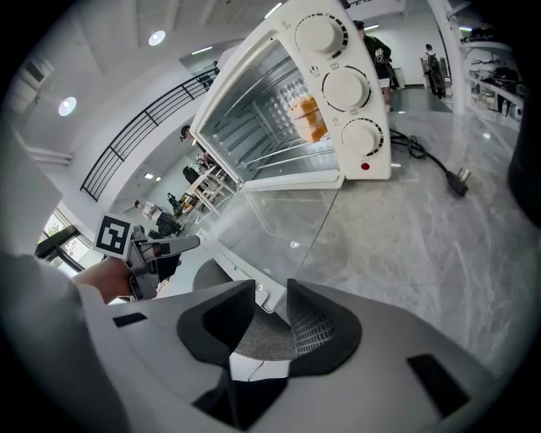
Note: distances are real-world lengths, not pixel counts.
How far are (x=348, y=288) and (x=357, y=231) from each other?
78 millimetres

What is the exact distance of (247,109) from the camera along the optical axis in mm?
369

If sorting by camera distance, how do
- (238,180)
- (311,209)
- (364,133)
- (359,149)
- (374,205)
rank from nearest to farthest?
1. (364,133)
2. (359,149)
3. (374,205)
4. (311,209)
5. (238,180)

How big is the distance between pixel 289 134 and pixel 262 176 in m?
0.208

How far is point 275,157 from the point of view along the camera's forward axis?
451 mm

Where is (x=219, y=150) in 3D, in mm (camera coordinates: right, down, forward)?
(-158, -205, 343)

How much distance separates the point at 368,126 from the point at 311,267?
0.192 metres

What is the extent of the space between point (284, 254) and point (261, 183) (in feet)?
0.717

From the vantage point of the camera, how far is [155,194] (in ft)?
16.361

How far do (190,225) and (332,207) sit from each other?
4.080 m

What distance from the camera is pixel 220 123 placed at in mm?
324

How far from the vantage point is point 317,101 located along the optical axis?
121 millimetres

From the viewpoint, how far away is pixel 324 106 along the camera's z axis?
12.1cm

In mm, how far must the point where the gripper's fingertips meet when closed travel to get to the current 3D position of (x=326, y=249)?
107

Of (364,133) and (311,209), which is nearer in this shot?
(364,133)

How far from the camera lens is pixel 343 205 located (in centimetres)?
19.2

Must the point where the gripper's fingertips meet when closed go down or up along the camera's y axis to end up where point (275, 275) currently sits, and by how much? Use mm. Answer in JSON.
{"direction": "down", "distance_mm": 38}

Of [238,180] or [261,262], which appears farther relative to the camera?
[238,180]

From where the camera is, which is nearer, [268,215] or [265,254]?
[265,254]

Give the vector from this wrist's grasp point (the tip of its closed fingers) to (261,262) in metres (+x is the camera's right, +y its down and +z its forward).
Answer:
(-0.012, 0.028, 0.116)

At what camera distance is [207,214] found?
2.964 m

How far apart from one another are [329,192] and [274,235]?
133mm

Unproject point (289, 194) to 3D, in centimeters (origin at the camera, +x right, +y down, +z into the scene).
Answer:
(4.1, -5.5, 29.0)

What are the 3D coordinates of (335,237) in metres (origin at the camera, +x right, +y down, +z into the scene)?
(0.092, 0.028, 0.173)

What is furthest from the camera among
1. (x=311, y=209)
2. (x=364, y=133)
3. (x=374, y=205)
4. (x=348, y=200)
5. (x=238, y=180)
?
(x=238, y=180)

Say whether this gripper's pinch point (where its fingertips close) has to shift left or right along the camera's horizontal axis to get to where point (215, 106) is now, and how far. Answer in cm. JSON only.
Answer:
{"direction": "left", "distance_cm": 10.9}

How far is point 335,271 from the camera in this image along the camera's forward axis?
0.147 m
